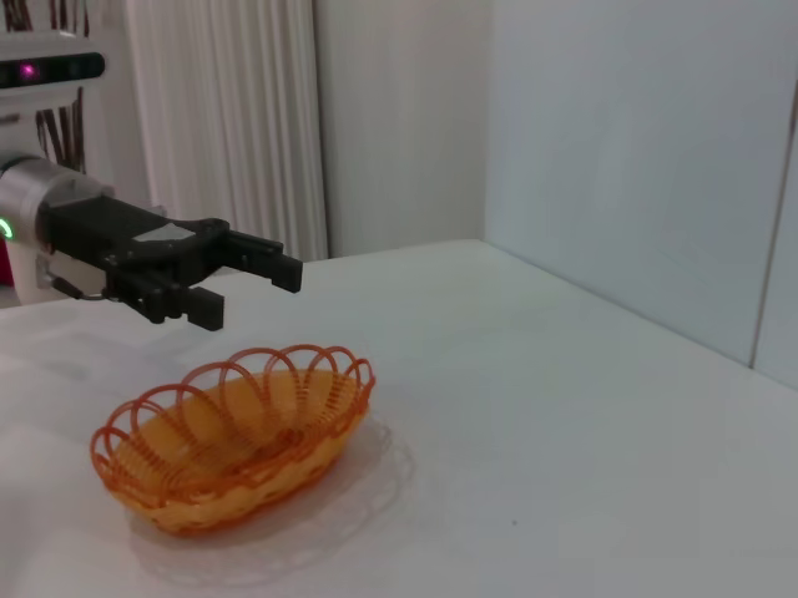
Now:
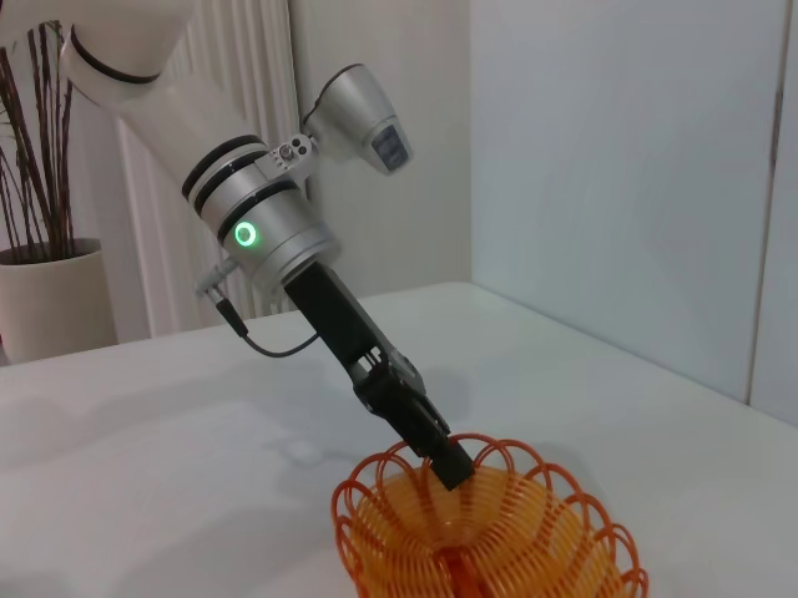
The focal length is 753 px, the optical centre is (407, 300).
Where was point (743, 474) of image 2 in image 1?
[742, 434]
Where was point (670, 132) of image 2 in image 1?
[688, 93]
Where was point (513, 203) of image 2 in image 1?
[527, 162]
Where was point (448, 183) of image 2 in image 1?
[462, 141]
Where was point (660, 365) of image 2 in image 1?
[666, 327]
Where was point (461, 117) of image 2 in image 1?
[478, 74]
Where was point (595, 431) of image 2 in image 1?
[598, 389]
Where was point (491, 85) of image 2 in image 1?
[510, 40]
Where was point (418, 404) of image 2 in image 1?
moved
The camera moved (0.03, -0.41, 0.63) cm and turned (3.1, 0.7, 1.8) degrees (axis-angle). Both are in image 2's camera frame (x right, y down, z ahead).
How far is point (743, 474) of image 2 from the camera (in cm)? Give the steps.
In image 1: (742, 434)
Lens distortion: small
Without the rotation = (742, 434) rotated by (-3.1, -0.7, -1.8) degrees = (739, 465)
Shift in y = 465 - 474 = -9 px, too small to triangulate
Estimated depth ~ 45.8 cm
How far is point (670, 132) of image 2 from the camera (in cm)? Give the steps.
In image 1: (688, 93)
Lens distortion: small
Without the rotation = (688, 93) rotated by (-3.1, -0.7, -1.8) degrees = (668, 129)
Shift in y = 129 - 132 = -3 px, too small to triangulate
Estimated depth ~ 56.4 cm
